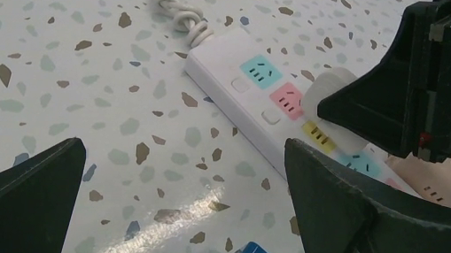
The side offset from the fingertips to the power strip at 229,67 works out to 1.4 inches to the right.
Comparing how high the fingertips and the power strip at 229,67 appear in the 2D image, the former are lower.
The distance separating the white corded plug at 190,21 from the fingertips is 10.2 inches.
